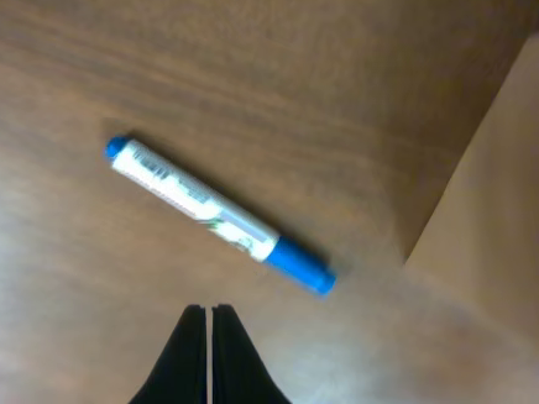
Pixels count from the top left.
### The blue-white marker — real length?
5.5 in

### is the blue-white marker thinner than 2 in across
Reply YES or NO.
YES

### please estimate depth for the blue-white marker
8.0 in

